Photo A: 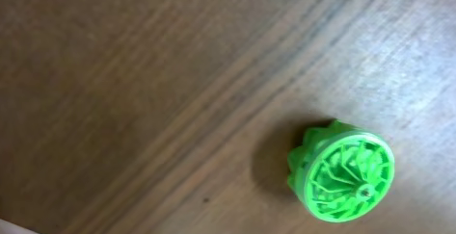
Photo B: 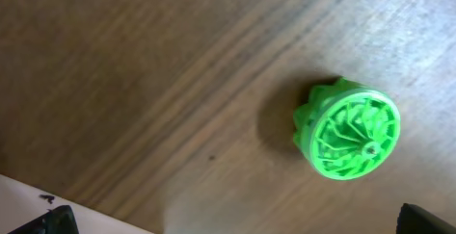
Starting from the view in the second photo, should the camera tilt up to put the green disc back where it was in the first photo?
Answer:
yes
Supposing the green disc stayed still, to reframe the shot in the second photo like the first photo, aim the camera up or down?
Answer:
up
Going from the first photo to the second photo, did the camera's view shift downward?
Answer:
yes
